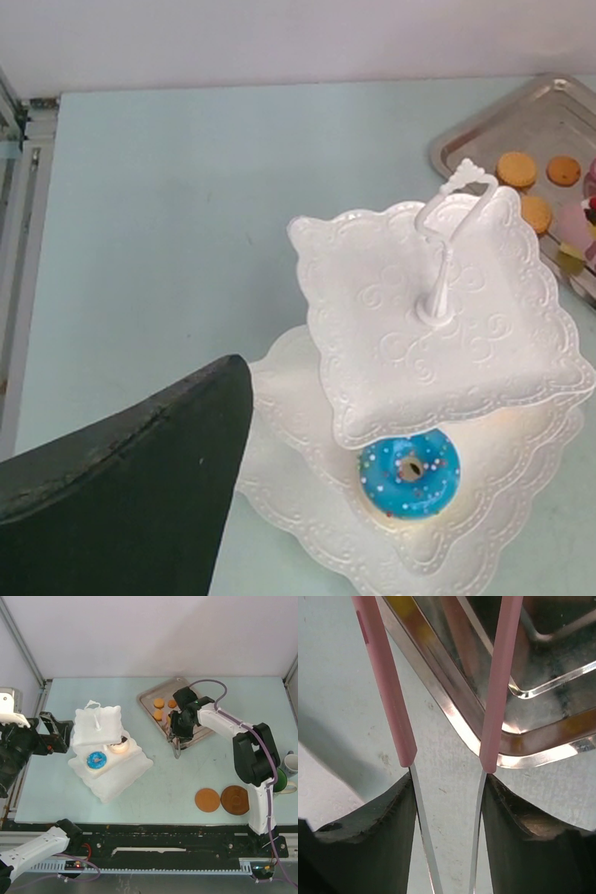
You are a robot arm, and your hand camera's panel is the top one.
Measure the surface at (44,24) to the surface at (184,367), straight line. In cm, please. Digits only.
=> 41.3
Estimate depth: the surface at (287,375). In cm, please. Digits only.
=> 48.2
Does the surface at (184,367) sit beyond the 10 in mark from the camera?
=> yes
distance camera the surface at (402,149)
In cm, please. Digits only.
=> 77.8
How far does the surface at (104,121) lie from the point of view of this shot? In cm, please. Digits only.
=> 82.2
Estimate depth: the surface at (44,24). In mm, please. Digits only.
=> 771
